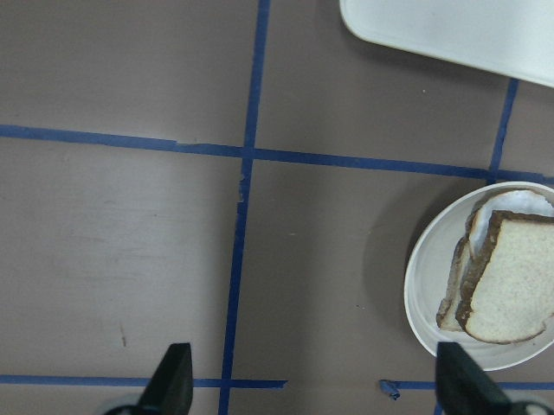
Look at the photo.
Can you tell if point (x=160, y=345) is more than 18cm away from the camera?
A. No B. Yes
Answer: B.
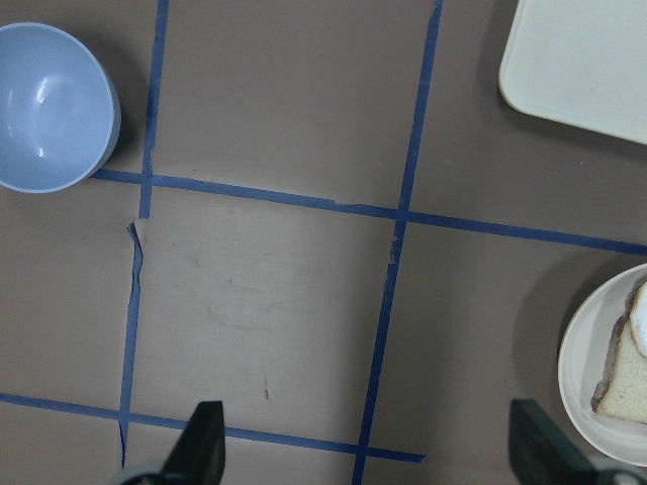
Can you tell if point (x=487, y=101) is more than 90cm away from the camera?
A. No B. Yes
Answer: A.
